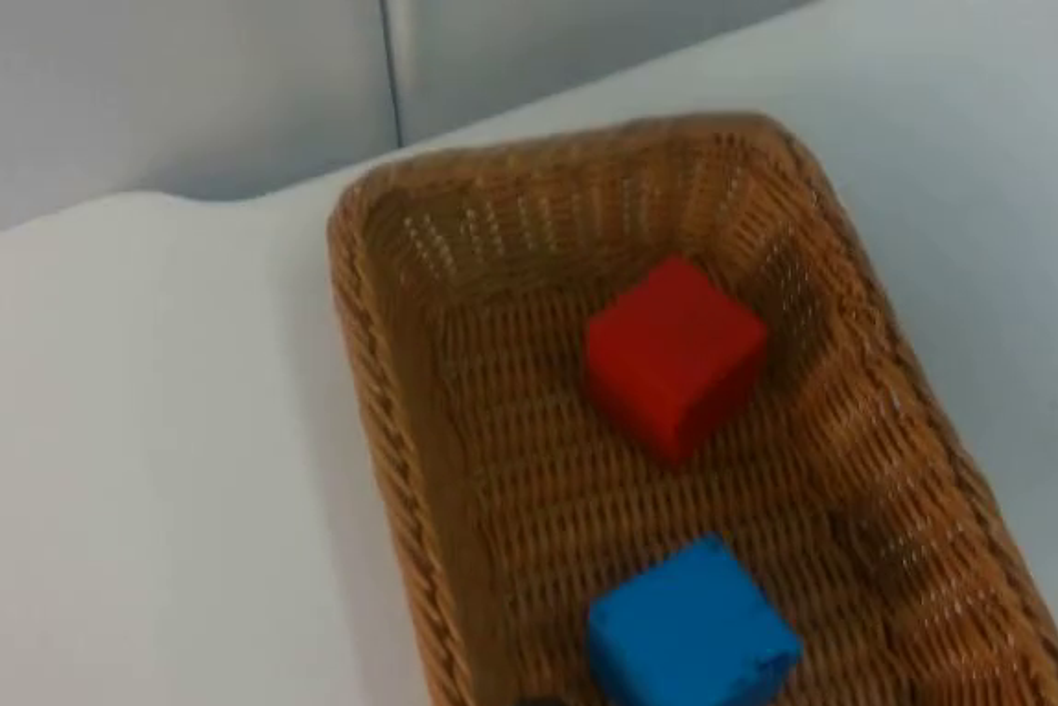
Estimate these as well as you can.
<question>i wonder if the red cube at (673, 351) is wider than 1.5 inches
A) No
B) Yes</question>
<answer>B)</answer>
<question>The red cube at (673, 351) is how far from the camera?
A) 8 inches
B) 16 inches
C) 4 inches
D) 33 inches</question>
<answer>B)</answer>
